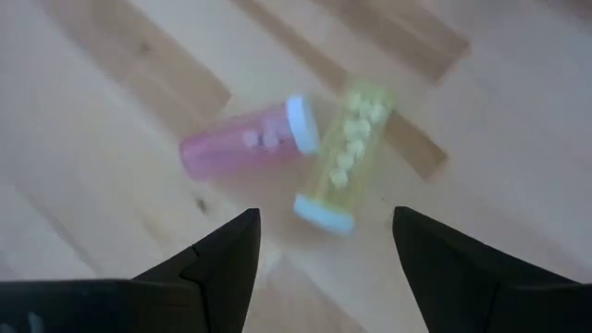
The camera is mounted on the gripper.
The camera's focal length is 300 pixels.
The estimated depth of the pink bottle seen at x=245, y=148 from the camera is 0.15 meters.
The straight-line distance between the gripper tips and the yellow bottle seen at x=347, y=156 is 0.04 meters.
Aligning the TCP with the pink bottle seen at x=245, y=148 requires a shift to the left.
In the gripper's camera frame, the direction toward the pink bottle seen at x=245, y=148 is up.
